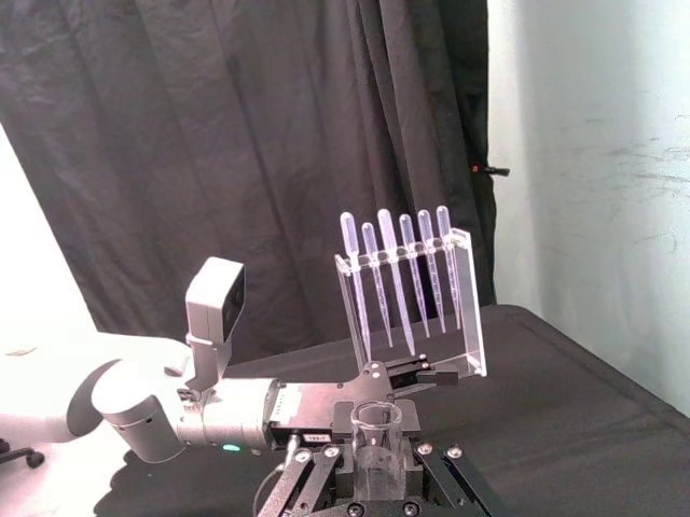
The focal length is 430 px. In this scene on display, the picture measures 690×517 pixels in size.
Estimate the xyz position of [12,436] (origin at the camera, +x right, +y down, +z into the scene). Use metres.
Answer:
(-0.301, 0.154, 0.376)

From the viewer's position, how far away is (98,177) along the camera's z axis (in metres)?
1.189

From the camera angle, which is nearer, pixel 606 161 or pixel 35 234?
pixel 606 161

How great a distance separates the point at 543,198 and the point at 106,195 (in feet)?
3.929

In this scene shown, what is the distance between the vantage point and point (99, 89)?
112.0cm

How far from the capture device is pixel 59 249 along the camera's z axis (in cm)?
127.1

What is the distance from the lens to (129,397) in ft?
1.106

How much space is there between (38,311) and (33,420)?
1786mm

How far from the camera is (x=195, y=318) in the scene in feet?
0.851

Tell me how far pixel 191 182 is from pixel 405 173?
60.1 centimetres

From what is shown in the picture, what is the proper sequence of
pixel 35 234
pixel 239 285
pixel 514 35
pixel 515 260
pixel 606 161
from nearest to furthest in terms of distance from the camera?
pixel 239 285 → pixel 606 161 → pixel 514 35 → pixel 515 260 → pixel 35 234

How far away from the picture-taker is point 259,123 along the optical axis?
108.8cm

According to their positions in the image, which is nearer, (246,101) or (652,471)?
(652,471)

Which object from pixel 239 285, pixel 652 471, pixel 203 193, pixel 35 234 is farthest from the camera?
pixel 35 234

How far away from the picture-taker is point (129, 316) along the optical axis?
1.300 metres

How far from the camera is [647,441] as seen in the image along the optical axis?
0.391m

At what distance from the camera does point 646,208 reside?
2.451 ft

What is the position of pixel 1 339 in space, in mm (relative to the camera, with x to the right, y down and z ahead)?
(-1542, 332, 1864)

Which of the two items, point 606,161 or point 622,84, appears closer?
point 622,84

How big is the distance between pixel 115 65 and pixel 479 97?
3.061ft

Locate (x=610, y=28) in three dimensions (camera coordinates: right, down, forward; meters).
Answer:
(0.454, -0.412, 0.731)

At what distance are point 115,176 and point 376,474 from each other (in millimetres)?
1275

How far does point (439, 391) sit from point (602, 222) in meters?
0.591
